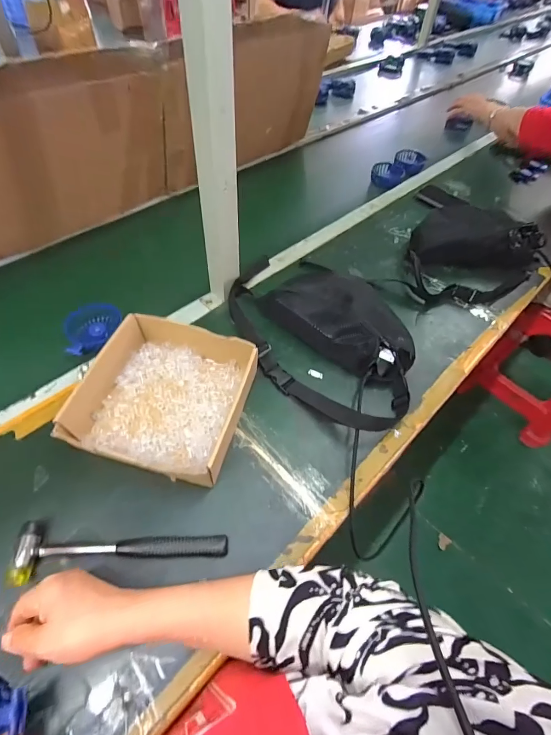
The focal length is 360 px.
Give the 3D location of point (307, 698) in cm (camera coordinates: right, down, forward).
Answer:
(2.5, 25.3, 27.6)

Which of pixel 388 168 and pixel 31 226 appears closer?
pixel 31 226

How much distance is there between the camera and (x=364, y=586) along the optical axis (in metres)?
0.339

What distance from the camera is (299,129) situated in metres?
0.972

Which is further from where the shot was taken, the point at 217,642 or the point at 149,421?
the point at 149,421

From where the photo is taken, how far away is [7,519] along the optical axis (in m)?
0.436

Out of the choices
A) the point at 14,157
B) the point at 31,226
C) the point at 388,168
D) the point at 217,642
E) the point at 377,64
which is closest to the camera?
the point at 217,642

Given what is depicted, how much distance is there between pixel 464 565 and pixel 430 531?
0.131m

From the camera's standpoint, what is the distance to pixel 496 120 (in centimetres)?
94.4

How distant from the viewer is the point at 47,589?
0.336 m

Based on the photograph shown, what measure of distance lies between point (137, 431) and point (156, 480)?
0.074m

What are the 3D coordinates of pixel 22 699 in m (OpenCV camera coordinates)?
(-0.223, 0.293, 0.319)

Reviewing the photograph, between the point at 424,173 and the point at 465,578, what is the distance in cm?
113.7

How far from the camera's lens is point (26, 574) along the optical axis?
1.306ft

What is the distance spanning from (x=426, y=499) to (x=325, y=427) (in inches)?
32.48

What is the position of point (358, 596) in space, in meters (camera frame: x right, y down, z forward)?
(0.076, 0.207, 0.328)

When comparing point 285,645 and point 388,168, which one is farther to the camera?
point 388,168

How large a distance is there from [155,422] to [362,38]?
1.849 metres

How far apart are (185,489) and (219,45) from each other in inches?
20.35

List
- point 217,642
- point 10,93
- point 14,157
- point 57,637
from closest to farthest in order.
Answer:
1. point 57,637
2. point 217,642
3. point 10,93
4. point 14,157

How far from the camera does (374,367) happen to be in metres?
0.583

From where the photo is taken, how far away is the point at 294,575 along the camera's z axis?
0.362 metres

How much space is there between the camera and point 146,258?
82.7 cm
